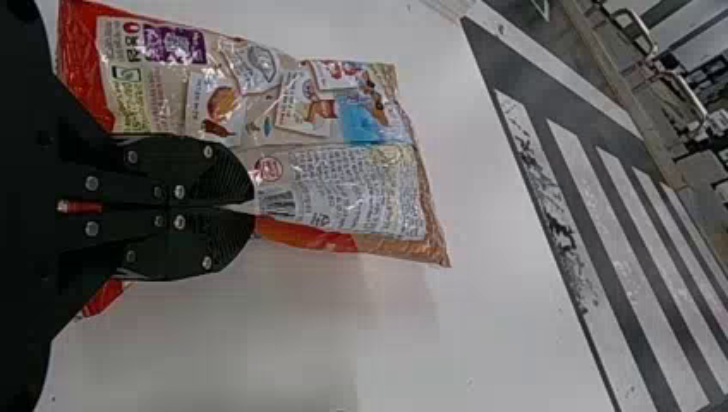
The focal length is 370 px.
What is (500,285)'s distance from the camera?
365 mm

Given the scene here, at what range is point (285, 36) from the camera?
34.7cm

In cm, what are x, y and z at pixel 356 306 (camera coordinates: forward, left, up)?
(25.4, 0.9, -7.0)

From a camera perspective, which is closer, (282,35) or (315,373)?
(315,373)

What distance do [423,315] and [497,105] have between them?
102.44 inches

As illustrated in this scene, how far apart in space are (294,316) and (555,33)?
6.075 metres

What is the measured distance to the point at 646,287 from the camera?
2.765 metres

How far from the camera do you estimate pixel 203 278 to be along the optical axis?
0.205 meters

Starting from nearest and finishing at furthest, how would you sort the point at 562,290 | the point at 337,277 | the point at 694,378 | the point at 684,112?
the point at 337,277
the point at 562,290
the point at 694,378
the point at 684,112

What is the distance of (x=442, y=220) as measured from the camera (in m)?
0.357

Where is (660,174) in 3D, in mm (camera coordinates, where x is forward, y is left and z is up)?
(5026, -3948, 411)

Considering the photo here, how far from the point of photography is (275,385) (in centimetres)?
20.0

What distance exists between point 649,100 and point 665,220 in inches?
164.33

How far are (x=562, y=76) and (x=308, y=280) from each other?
15.743 feet

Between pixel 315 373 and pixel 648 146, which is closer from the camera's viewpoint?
pixel 315 373

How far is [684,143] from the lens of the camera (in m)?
5.477

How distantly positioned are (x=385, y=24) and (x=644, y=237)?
3777 millimetres

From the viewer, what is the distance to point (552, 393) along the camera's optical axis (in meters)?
0.337

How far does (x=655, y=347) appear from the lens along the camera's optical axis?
2.372 m

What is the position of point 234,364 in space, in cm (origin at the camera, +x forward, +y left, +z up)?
(19.3, 7.1, -8.4)

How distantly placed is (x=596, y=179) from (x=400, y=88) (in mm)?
3430

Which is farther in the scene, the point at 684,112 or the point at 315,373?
the point at 684,112

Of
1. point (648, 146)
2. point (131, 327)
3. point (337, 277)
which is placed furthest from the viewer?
point (648, 146)
